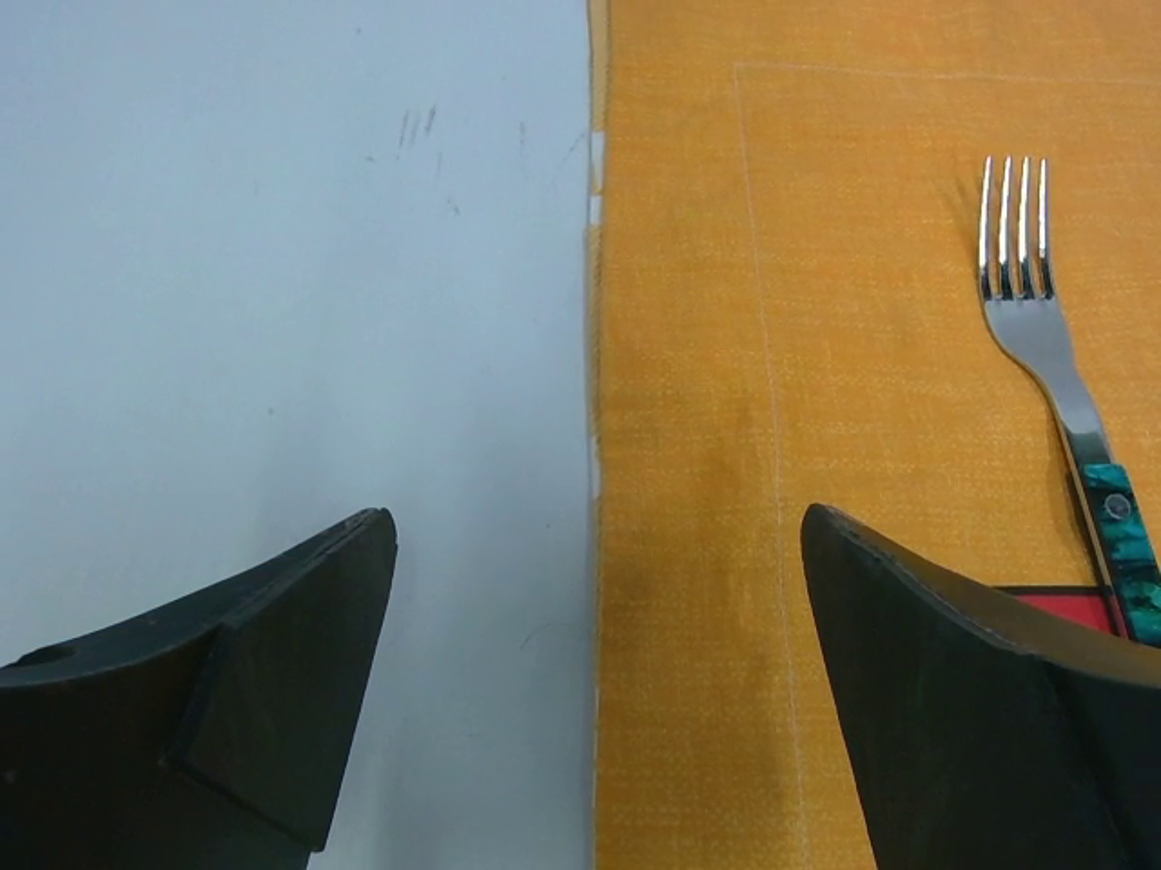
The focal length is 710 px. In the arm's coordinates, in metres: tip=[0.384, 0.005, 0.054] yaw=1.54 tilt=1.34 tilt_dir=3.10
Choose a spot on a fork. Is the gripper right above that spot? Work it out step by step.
Fork: at (1022, 307)
Where the gripper would land: (589, 575)
Error right in the picture ~ 0.133 m
Error up in the picture ~ 0.085 m
Picture right, in the arm's axes = (cos(yaw), sin(yaw)) = (cos(1.54), sin(1.54)) = (0.031, 1.000)
Picture up, in the arm's axes = (-sin(yaw), cos(yaw)) = (-1.000, 0.031)
Move = error right * picture right + error up * picture up = 0.133 * (0.031, 1.000) + 0.085 * (-1.000, 0.031) = (-0.081, 0.136) m
Goal = tip + move = (0.384, 0.005) + (-0.081, 0.136) = (0.303, 0.141) m
Length of the move = sqrt((-0.081)**2 + 0.136**2) = 0.158 m
Lined up (within 0.02 m)? 0.158 >= 0.02, so no
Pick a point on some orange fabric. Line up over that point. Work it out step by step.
Orange fabric: at (800, 354)
Where the gripper would land: (589, 575)
Error right in the picture ~ 0.061 m
Error up in the picture ~ 0.066 m
Picture right, in the arm's axes = (cos(yaw), sin(yaw)) = (cos(1.54), sin(1.54)) = (0.031, 1.000)
Picture up, in the arm's axes = (-sin(yaw), cos(yaw)) = (-1.000, 0.031)
Move = error right * picture right + error up * picture up = 0.061 * (0.031, 1.000) + 0.066 * (-1.000, 0.031) = (-0.064, 0.063) m
Goal = tip + move = (0.384, 0.005) + (-0.064, 0.063) = (0.320, 0.068) m
Length of the move = sqrt((-0.064)**2 + 0.063**2) = 0.090 m
Lined up before the move (within 0.02 m)? 0.090 >= 0.02, so no
